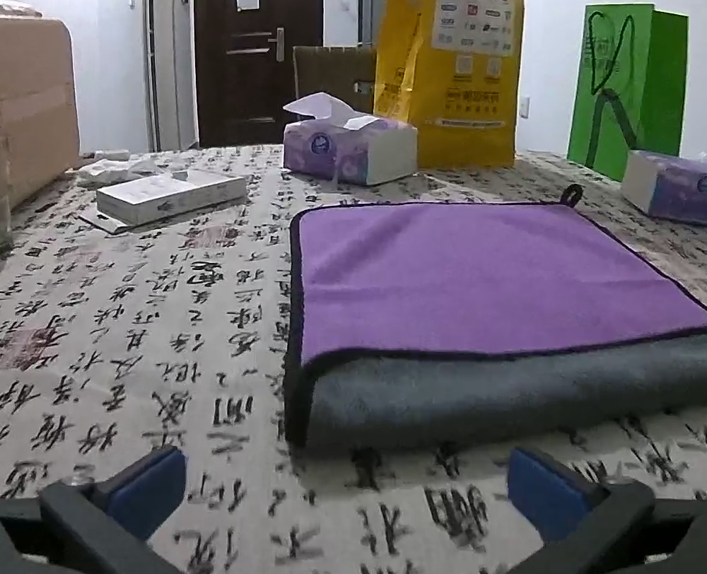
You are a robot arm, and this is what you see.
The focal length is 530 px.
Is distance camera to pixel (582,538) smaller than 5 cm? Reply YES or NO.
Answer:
NO
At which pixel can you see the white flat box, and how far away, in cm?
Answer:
(170,196), 47.4 cm
